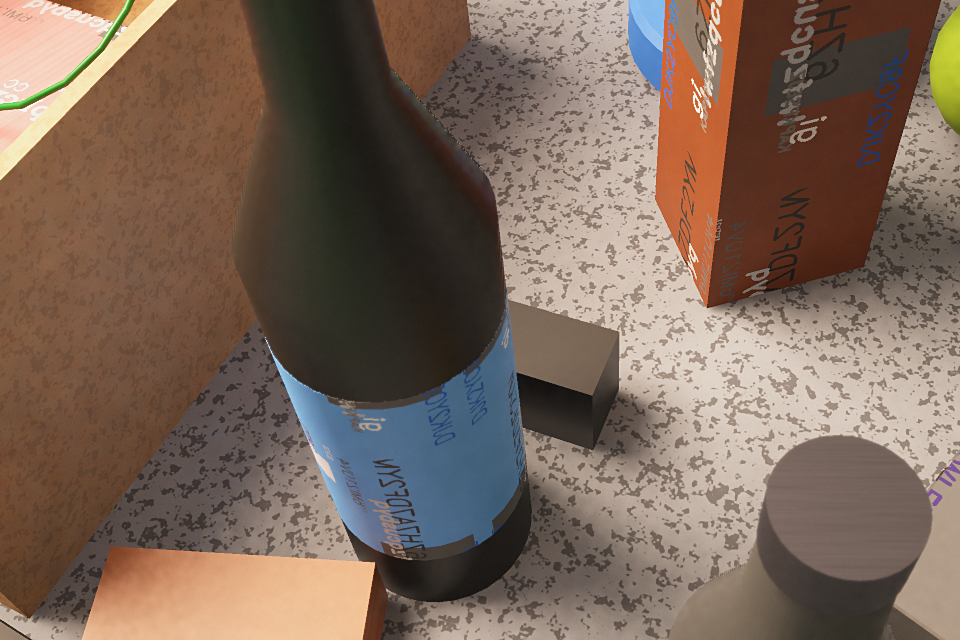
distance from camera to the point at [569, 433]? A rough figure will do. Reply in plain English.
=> Its depth is about 48 centimetres.
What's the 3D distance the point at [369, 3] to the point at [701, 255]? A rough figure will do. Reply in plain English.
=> About 28 centimetres, straight-line.
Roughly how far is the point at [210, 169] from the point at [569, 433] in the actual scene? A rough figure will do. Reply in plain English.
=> Looks like 18 centimetres.
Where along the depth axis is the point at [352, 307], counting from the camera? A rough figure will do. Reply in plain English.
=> 30 centimetres.
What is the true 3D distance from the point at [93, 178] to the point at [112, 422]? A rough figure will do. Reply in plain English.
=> About 11 centimetres, straight-line.
